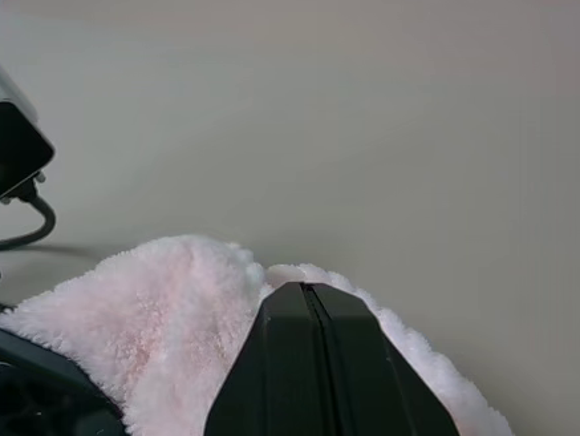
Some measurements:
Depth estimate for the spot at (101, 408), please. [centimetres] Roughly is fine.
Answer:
11 cm
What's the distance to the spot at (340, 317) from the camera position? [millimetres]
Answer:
76 mm
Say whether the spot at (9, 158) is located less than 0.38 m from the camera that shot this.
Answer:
yes
